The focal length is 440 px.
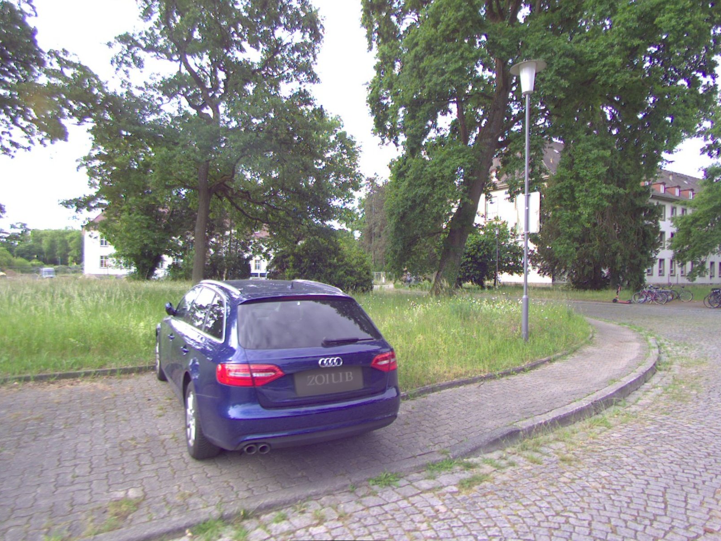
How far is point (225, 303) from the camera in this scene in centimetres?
364

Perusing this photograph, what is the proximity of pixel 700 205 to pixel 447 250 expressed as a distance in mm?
32181

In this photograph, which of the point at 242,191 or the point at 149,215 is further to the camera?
the point at 149,215

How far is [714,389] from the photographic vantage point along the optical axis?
21.0 feet

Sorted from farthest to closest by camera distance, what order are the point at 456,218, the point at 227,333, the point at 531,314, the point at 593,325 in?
the point at 456,218 > the point at 593,325 > the point at 531,314 > the point at 227,333

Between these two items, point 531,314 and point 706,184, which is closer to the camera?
point 531,314

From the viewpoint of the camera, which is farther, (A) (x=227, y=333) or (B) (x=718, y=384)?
(B) (x=718, y=384)

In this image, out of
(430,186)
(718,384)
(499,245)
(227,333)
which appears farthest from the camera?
(499,245)

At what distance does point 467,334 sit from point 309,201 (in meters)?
18.1

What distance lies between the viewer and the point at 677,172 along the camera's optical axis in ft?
256

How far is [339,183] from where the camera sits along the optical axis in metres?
42.8

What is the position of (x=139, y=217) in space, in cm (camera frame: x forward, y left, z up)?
(4143, 2112, 482)

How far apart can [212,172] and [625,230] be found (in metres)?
29.5

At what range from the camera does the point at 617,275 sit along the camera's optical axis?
3524 centimetres

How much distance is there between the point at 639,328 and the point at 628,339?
298cm

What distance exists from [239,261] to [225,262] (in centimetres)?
230

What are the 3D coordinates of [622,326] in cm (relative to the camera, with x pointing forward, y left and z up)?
(1379, -792, -162)

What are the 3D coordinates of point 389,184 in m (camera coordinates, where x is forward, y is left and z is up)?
(26.53, -1.69, 4.90)

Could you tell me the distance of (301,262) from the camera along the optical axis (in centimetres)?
2696

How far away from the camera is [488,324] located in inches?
345

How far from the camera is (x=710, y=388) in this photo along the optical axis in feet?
21.0

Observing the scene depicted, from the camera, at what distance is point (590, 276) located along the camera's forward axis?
37887mm

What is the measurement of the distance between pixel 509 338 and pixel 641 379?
6.87 feet
